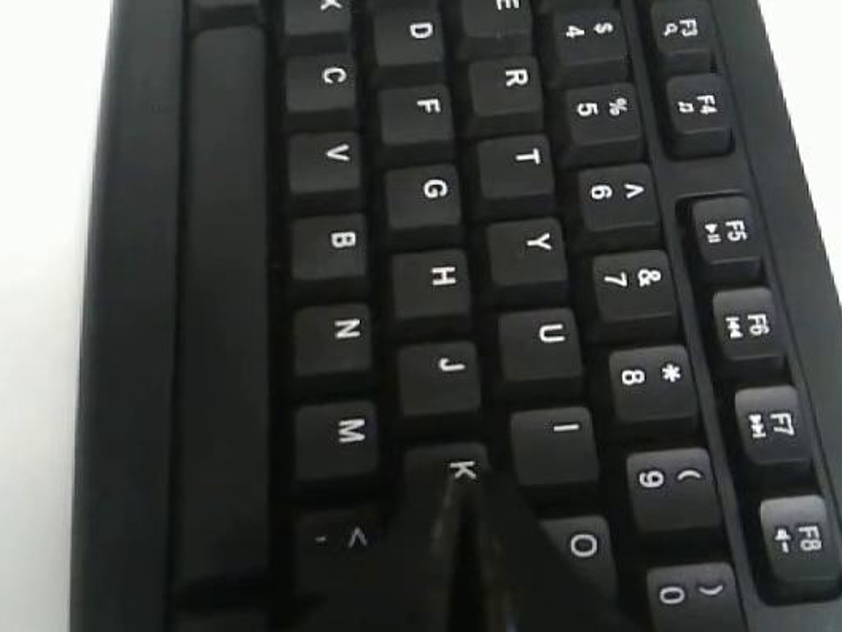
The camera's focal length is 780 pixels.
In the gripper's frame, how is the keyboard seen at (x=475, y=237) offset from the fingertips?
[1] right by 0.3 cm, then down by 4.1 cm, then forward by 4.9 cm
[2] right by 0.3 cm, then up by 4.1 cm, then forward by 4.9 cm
2
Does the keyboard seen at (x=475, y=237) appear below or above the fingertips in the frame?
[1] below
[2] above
2
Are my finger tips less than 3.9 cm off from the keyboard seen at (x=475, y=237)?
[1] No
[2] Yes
1
